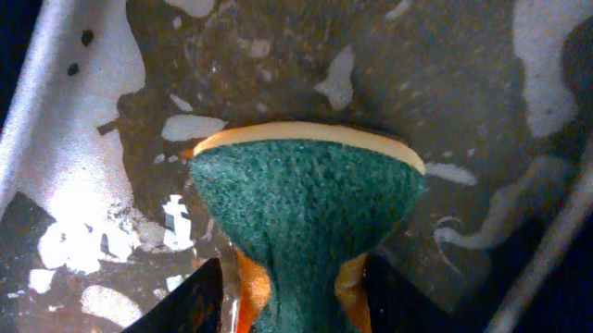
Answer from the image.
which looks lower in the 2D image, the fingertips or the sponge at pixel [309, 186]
the fingertips
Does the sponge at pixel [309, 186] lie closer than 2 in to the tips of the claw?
yes
